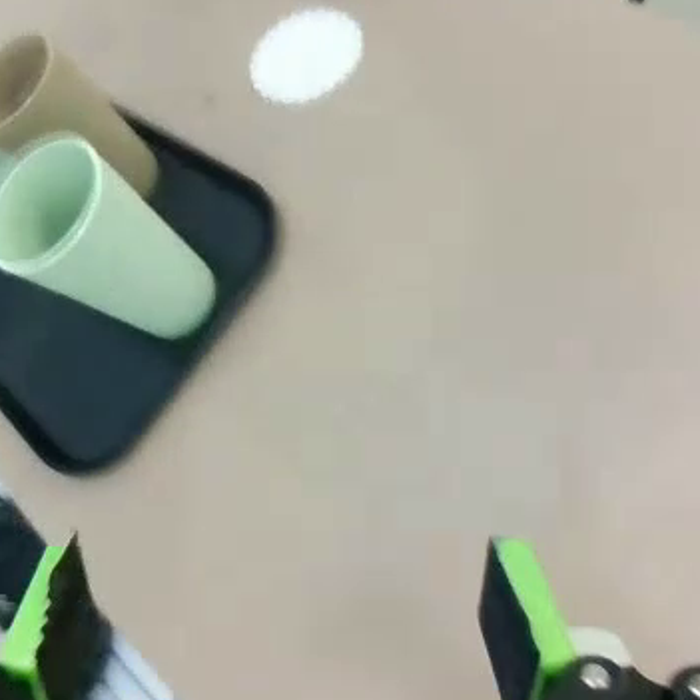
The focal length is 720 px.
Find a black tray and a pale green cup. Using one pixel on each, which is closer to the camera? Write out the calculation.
Black tray: at (80, 379), depth ≈ 54.5 cm
Pale green cup: at (106, 244), depth ≈ 39.7 cm
Comparison: 39.7 < 54.5
Closer to the camera: pale green cup
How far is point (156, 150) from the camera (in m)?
0.587
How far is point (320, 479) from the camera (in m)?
0.454
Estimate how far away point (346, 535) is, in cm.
43.7
